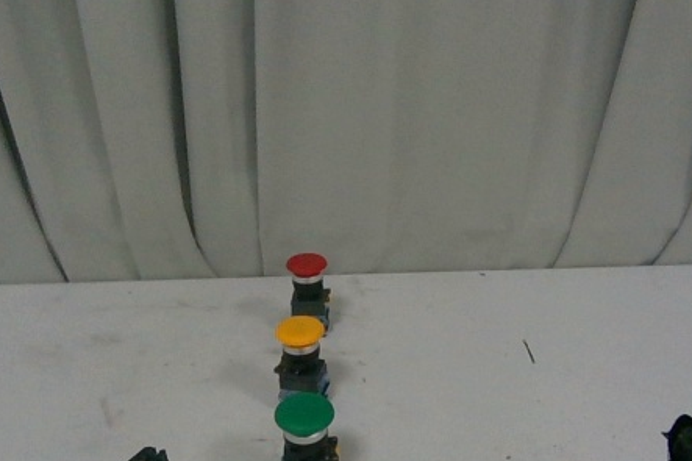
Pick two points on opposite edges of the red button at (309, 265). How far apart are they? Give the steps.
True span ~ 3.6 cm
Opposite edges: (286, 265), (325, 265)
Span in the image = 325 - 286 = 39 px
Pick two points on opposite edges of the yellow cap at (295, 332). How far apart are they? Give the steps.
True span ~ 3.8 cm
Opposite edges: (275, 332), (324, 332)
Span in the image = 324 - 275 = 49 px
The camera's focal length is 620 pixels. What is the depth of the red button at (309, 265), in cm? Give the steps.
Depth = focal length * true span / span in the image = 620 * 3.6 / 39 = 57.2 cm
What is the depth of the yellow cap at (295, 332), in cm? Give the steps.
Depth = focal length * true span / span in the image = 620 * 3.8 / 49 = 48.1 cm
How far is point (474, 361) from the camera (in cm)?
57.1
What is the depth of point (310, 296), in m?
0.590
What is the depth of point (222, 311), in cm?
66.1
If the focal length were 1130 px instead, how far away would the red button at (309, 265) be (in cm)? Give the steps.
Depth = focal length * true span / span in the image = 1130 * 3.6 / 39 = 104.3 cm
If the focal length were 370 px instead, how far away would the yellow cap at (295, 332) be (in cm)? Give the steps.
Depth = focal length * true span / span in the image = 370 * 3.8 / 49 = 28.7 cm
